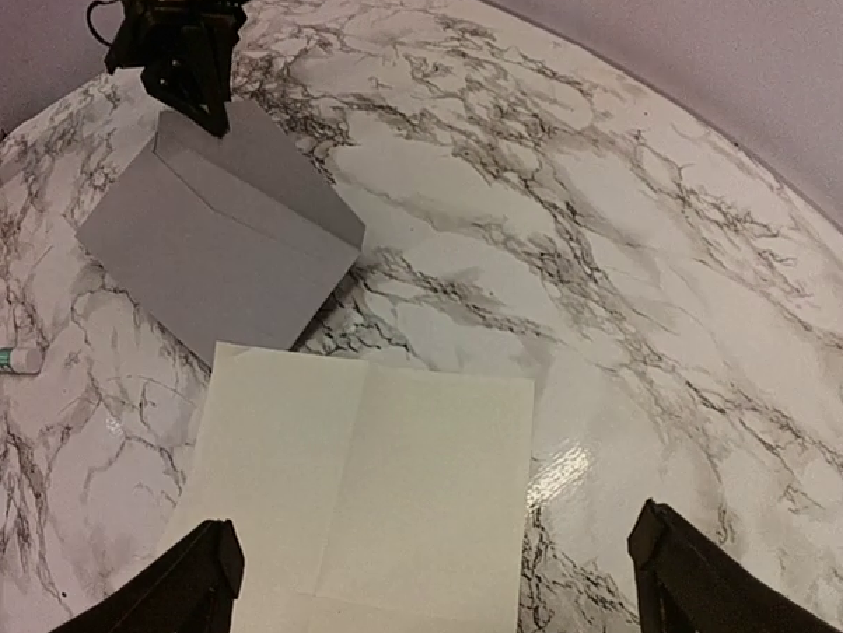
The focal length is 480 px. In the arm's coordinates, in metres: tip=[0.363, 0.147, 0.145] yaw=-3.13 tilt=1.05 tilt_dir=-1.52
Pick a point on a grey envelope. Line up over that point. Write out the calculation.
Grey envelope: at (227, 235)
Going straight down, the gripper lands at: (446, 576)
Gap right in the picture ~ -0.142 m
Gap up in the picture ~ 0.206 m
Picture right, in the arm's axes = (cos(yaw), sin(yaw)) = (cos(-3.13), sin(-3.13)) = (-1.000, -0.012)
Picture up, in the arm's axes = (-sin(yaw), cos(yaw)) = (0.012, -1.000)
Move = gap right * picture right + gap up * picture up = -0.142 * (-1.000, -0.012) + 0.206 * (0.012, -1.000) = (0.144, -0.204) m
New position = tip + move = (0.363, 0.147) + (0.144, -0.204) = (0.507, -0.057) m
Length of the move = sqrt(0.144**2 + (-0.204)**2) = 0.250 m
Lined up before moving (within 0.02 m)? 0.250 >= 0.02, so no
